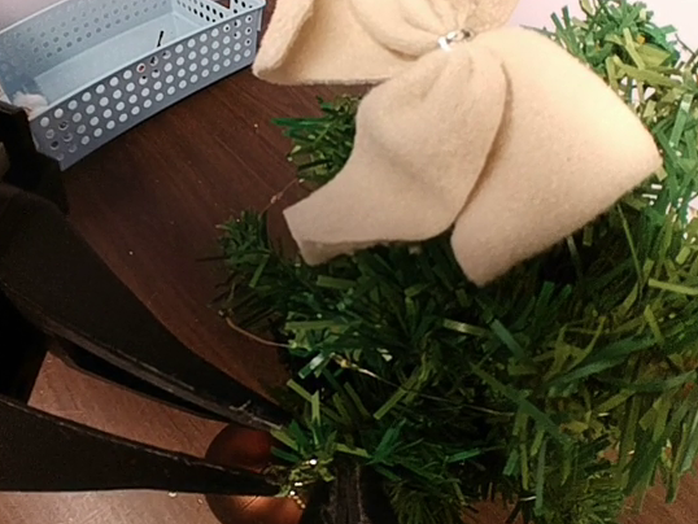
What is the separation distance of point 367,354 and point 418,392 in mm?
15

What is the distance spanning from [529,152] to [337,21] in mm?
58

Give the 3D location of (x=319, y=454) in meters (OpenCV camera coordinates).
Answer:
(-0.006, 0.040, 0.086)

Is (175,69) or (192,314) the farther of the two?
(175,69)

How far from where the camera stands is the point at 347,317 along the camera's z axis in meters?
0.10

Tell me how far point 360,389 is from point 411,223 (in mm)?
41

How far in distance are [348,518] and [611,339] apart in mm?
56

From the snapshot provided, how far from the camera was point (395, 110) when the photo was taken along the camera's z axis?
0.09 meters

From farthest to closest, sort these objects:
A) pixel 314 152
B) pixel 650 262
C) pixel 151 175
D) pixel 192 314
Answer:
pixel 151 175 > pixel 192 314 > pixel 314 152 > pixel 650 262

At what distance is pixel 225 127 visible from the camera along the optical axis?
0.42m

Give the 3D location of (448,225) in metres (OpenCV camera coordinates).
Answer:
(0.020, -0.007, 0.086)

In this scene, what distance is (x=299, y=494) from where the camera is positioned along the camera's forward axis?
0.296 ft

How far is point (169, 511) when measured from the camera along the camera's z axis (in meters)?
0.24

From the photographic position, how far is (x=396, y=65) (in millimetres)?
96

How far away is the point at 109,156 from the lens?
384mm

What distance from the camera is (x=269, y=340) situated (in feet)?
1.03

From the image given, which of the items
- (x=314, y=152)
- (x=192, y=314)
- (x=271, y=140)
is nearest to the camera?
(x=314, y=152)

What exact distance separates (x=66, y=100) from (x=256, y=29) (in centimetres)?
22.6

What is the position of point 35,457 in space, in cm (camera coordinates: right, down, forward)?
(-5.5, 3.5, 5.9)

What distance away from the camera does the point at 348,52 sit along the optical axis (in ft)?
0.33

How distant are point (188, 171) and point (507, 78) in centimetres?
36.1

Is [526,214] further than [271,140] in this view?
No

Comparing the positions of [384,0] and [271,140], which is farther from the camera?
[271,140]
